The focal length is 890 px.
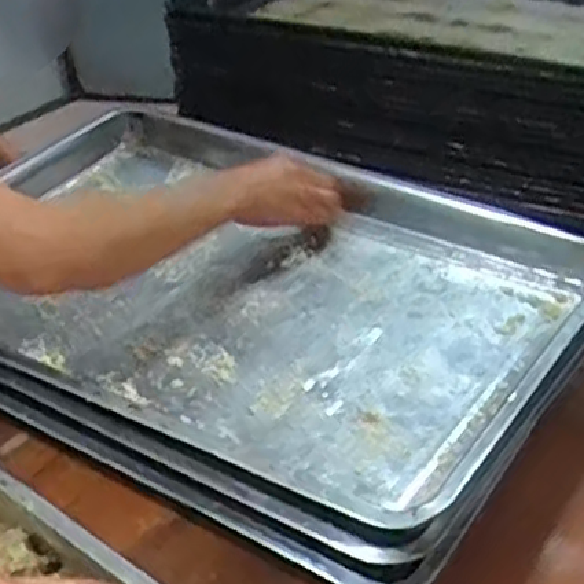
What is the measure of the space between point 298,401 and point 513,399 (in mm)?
167

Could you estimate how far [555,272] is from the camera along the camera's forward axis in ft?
2.608

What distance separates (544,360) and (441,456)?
10.8 cm

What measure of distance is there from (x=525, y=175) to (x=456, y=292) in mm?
219

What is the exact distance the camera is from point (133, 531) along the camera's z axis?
0.684m

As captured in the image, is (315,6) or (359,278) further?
(315,6)

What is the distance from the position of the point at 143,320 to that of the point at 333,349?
0.582ft

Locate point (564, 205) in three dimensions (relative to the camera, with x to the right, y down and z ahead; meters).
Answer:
(0.294, -0.094, 0.957)

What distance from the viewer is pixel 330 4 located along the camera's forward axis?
126.1cm

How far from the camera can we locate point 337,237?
87.7 centimetres

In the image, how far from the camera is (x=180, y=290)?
826mm

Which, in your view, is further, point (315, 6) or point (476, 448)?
point (315, 6)

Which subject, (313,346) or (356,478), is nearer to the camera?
(356,478)

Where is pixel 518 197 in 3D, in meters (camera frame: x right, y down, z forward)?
(0.251, -0.105, 0.982)

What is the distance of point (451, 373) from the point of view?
708mm

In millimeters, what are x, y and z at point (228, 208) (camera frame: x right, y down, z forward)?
(-55, -73, 785)

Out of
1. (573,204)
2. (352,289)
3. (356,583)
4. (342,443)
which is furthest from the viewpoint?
(573,204)

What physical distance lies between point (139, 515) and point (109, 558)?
108 mm

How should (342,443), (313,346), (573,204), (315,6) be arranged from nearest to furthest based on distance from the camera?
(342,443) → (313,346) → (573,204) → (315,6)

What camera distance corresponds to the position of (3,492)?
64.0 cm

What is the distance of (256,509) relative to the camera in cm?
58.5

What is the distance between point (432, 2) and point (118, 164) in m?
0.529

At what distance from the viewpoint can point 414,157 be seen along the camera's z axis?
103.8 centimetres
